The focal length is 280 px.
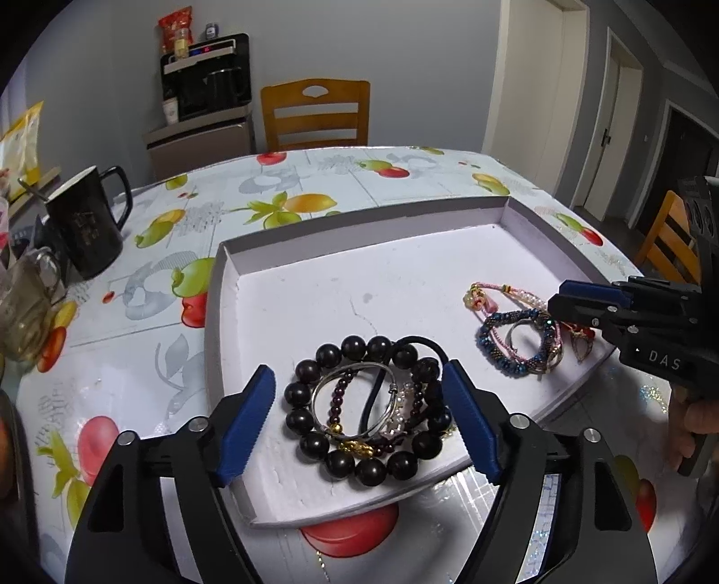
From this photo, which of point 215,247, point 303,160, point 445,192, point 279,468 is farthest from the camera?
point 303,160

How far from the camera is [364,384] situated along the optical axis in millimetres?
153

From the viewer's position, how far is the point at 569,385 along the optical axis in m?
0.147

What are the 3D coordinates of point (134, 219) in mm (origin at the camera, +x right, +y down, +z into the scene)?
(-341, -119, 303)

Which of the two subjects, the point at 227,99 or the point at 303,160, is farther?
the point at 227,99

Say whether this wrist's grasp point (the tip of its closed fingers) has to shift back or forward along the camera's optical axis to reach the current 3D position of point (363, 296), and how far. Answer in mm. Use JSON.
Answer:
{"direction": "forward", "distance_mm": 71}

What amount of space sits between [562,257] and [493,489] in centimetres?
21.9

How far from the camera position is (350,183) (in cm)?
35.6

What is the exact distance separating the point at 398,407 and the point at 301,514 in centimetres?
7.4

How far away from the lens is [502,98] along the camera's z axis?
1.192 m

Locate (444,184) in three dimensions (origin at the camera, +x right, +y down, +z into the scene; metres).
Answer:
(0.124, -0.166, 0.370)

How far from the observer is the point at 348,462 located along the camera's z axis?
0.362 ft

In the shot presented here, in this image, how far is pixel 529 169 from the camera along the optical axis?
1.670 m

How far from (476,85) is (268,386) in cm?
170.1

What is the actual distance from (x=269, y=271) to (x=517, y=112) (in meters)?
1.944

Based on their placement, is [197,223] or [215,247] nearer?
[215,247]

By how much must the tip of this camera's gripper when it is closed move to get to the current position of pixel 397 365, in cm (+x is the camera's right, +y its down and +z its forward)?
(2.0, 0.2, 1.6)

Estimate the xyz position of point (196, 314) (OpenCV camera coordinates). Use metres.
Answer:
(-0.126, 0.013, 0.187)

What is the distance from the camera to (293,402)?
13.2 cm

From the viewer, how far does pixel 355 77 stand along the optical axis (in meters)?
0.978

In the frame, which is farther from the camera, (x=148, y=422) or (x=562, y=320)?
(x=562, y=320)

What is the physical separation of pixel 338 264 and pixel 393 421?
137 millimetres

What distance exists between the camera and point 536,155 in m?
1.599

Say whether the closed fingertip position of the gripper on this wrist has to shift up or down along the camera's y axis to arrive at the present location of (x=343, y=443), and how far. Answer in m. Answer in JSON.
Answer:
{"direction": "down", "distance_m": 0.036}

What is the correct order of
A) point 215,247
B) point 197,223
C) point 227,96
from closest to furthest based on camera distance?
point 215,247
point 197,223
point 227,96

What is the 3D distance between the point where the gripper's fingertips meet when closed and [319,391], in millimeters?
34

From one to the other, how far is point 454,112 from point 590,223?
2.155 m
